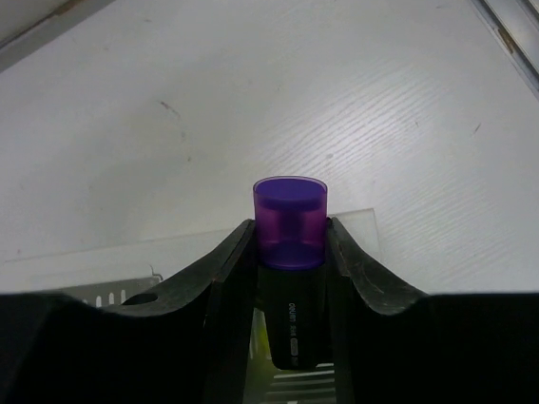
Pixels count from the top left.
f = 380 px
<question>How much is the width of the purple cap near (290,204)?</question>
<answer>1.0 in.</answer>
